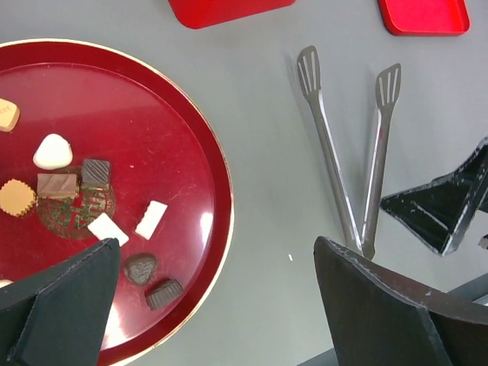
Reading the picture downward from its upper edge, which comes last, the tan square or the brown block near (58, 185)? The brown block
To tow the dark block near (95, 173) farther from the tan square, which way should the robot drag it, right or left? Right
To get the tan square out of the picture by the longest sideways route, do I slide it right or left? Right
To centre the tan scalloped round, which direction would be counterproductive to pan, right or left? Right
